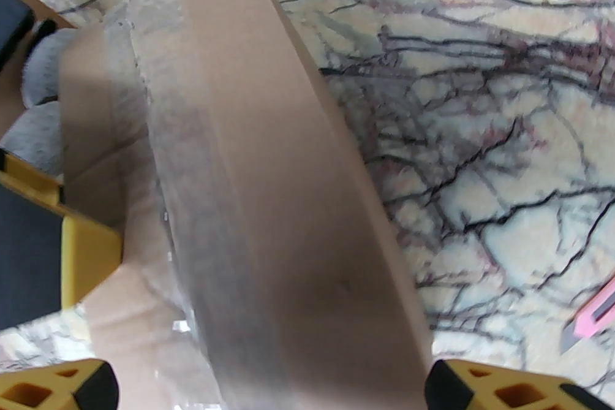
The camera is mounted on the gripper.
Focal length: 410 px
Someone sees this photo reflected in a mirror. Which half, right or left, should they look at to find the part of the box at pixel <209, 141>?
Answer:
right
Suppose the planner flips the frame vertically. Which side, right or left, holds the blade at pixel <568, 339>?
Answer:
right
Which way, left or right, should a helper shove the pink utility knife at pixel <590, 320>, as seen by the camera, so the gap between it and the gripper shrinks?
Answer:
left
